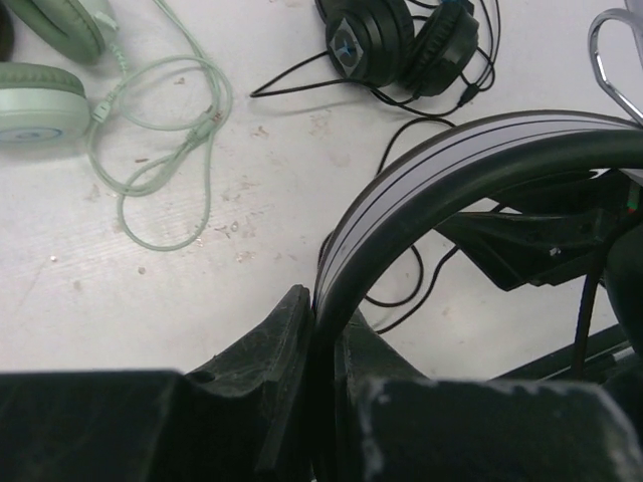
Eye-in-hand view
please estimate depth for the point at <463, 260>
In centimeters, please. 53 centimeters
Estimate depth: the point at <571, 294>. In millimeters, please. 565 millimeters
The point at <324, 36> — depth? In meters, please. 0.50 meters
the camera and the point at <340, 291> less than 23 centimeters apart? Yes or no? yes
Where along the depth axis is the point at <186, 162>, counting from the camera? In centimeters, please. 45 centimeters
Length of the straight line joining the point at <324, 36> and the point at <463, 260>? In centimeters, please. 31 centimeters
